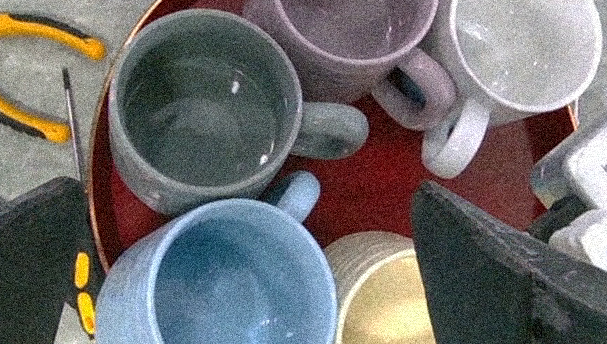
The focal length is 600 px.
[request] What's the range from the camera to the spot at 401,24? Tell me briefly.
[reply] About 34.2 cm.
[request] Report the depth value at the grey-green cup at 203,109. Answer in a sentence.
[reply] I'd say 35.8 cm.
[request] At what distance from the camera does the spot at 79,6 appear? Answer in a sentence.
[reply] It's 35.7 cm away.
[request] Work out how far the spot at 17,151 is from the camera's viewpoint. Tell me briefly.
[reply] Roughly 34.3 cm.
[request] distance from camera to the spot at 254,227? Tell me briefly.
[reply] Approximately 30.4 cm.
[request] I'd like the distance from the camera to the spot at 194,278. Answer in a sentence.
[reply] The depth is 34.3 cm.
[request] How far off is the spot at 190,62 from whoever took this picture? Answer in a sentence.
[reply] It's roughly 32.3 cm from the lens.
